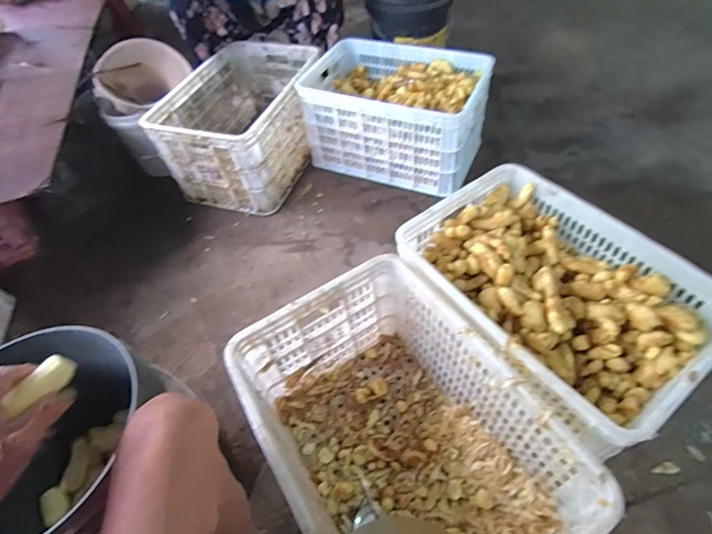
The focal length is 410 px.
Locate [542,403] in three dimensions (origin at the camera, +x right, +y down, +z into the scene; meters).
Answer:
(0.266, 0.194, 0.572)

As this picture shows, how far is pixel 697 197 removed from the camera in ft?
3.931

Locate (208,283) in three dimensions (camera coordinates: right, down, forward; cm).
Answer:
(-40.5, 4.5, 115.4)

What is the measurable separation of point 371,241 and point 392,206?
15.9cm

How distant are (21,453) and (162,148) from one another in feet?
3.488

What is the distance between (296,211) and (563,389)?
3.113 ft

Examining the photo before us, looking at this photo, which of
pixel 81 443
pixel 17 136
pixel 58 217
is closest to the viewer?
pixel 81 443

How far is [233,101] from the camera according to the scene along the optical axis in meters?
1.612

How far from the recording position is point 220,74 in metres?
1.478

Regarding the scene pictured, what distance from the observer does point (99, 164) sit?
1.632 m

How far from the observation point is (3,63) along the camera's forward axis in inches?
57.94

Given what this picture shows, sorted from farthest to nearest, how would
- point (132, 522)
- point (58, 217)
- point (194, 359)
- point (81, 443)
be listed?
1. point (58, 217)
2. point (194, 359)
3. point (81, 443)
4. point (132, 522)

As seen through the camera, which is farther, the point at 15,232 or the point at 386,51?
the point at 386,51

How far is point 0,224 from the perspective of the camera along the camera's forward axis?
1.251 metres

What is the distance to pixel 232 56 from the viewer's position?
4.894 feet

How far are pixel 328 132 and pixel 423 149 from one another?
0.316 m

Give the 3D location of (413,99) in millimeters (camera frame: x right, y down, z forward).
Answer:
(182, -523, 1272)

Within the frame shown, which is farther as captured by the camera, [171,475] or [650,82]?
[650,82]

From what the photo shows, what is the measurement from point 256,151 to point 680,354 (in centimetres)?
107.3

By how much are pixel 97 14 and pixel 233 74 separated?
69.9 centimetres

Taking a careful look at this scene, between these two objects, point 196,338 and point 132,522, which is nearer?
point 132,522

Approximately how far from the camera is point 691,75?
1590 millimetres

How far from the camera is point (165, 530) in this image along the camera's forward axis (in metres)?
0.402
